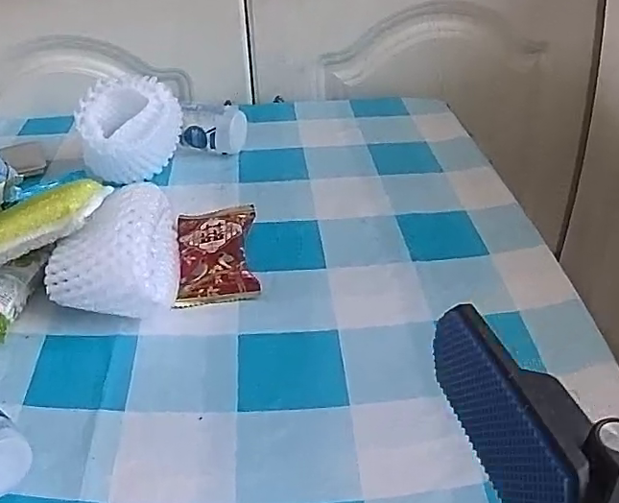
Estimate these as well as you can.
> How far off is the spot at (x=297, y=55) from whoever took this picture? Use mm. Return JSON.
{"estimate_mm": 577}
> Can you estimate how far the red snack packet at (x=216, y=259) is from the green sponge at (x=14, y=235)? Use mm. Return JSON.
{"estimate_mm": 123}
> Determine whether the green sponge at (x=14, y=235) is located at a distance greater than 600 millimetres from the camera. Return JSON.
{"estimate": false}
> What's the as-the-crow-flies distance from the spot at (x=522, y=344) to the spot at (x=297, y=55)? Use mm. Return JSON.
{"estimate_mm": 382}
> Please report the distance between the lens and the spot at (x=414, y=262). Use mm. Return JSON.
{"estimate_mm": 386}
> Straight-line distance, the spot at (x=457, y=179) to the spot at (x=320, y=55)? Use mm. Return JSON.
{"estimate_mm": 209}
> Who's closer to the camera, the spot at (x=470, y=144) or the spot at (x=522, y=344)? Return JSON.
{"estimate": "spot at (x=522, y=344)"}
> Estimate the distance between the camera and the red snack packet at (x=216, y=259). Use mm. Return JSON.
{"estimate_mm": 361}
